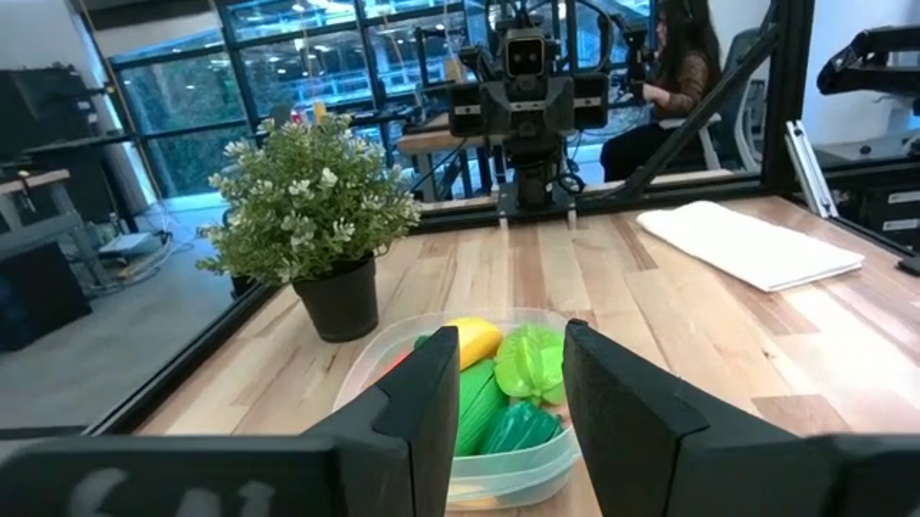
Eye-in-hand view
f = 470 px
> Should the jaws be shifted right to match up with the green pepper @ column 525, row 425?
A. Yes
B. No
A. Yes
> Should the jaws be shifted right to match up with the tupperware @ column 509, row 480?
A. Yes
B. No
A. Yes
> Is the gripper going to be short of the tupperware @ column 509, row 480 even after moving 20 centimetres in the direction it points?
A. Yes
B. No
B. No
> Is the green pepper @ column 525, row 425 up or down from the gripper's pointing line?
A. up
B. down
B. down
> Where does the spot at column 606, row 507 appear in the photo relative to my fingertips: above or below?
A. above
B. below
B. below
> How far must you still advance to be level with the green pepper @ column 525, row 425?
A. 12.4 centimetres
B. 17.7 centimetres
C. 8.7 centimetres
A. 12.4 centimetres
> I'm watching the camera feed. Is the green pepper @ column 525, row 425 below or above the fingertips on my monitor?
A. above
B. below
B. below
